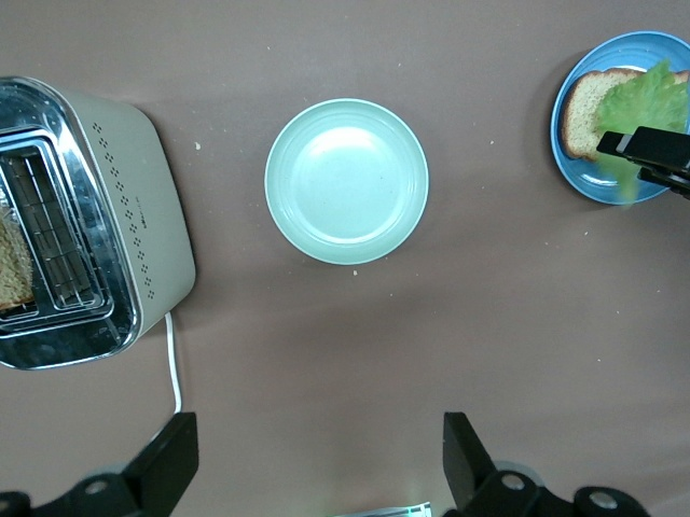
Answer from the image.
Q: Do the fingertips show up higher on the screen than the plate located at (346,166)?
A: no
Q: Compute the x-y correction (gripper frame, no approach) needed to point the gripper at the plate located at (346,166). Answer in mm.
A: 7 right, 150 up
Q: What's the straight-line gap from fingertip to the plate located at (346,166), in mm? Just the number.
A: 397
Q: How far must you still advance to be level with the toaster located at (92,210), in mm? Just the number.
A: 193
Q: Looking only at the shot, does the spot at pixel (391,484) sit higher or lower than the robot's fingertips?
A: lower
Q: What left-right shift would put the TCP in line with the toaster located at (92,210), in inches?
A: 8.1 left
